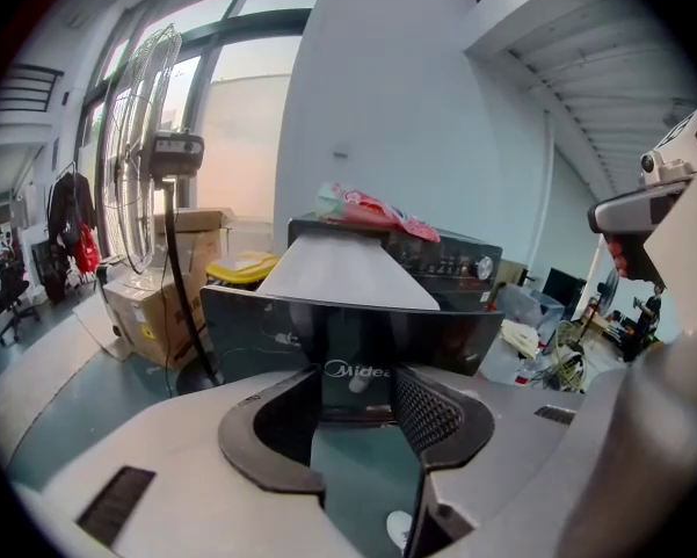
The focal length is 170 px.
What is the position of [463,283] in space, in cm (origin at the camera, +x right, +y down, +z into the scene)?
(31.0, 1.3, 42.4)

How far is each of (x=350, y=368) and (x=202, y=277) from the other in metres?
1.264

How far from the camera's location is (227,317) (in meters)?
0.092

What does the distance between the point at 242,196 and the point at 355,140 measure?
0.957 m

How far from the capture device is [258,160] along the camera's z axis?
1.119 metres

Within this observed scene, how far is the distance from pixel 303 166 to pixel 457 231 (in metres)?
1.141

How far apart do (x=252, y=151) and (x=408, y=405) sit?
1.655 meters

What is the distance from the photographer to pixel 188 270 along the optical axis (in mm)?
839

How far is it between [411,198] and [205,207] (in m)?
1.625

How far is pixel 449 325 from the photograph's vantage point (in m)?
0.099

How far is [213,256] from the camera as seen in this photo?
104.5cm

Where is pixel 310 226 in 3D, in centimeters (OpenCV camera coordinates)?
(-7.7, -10.5, 34.2)

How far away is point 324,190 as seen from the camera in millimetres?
348

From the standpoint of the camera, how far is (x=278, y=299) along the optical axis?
9.1 centimetres

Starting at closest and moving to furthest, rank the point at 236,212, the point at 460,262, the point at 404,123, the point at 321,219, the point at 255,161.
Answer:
the point at 321,219, the point at 460,262, the point at 404,123, the point at 255,161, the point at 236,212

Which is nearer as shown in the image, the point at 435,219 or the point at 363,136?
the point at 363,136

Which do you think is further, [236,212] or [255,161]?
[236,212]

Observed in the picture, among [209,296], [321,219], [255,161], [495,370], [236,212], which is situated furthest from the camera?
[236,212]

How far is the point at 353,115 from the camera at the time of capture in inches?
32.05

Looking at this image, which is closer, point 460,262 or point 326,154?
point 460,262

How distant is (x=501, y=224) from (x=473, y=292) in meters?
1.288

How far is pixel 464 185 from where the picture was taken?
1027 mm

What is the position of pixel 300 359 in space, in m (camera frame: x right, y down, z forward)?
(-0.029, 0.048, 0.098)
